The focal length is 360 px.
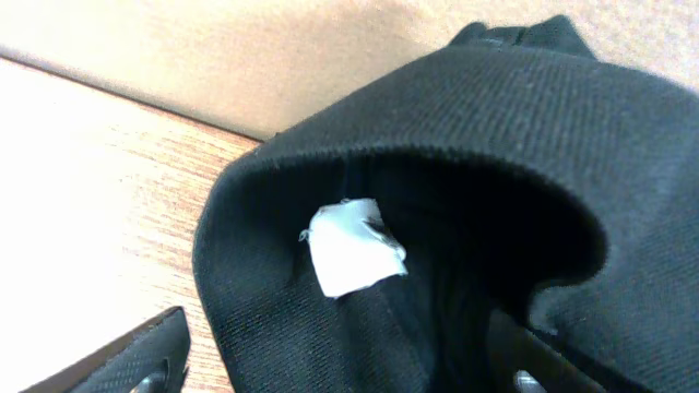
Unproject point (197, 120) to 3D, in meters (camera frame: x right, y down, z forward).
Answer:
(-0.107, -0.054, 0.255)

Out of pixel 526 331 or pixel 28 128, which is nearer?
pixel 526 331

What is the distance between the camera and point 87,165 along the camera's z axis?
22.1 centimetres

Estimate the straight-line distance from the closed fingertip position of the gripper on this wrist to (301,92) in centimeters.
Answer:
15.5

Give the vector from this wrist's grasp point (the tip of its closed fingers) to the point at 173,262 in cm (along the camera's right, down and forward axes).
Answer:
(-10.7, 0.7, 12.4)

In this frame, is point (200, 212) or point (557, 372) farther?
point (200, 212)

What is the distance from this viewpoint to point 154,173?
23.4 cm

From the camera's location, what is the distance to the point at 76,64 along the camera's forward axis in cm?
21.8

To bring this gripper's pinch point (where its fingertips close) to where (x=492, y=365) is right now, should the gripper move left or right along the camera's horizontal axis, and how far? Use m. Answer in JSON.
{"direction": "right", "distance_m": 0.039}

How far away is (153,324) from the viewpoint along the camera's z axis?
0.258 feet

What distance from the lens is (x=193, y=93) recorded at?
0.226 meters

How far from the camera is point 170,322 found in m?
0.083

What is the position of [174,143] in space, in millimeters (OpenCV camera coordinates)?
(-120, -36, 246)

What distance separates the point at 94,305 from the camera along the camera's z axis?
0.644ft

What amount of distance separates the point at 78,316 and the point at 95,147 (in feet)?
0.340

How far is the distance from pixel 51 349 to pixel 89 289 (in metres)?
0.032

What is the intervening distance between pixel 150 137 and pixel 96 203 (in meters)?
0.055

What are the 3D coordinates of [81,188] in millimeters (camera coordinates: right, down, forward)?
(-162, -4, 215)

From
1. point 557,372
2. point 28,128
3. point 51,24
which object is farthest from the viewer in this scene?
point 28,128

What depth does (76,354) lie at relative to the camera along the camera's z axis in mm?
186

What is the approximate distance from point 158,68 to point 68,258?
0.399ft

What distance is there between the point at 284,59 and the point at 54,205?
16.1 centimetres

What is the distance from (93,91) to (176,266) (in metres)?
0.134

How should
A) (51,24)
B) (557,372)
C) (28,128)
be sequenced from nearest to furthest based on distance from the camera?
1. (557,372)
2. (51,24)
3. (28,128)

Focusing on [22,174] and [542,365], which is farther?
[22,174]

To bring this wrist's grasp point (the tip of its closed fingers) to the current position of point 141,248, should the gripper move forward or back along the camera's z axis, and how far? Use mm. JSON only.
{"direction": "forward", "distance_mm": 121}

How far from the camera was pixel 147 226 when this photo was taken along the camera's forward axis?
0.221 m
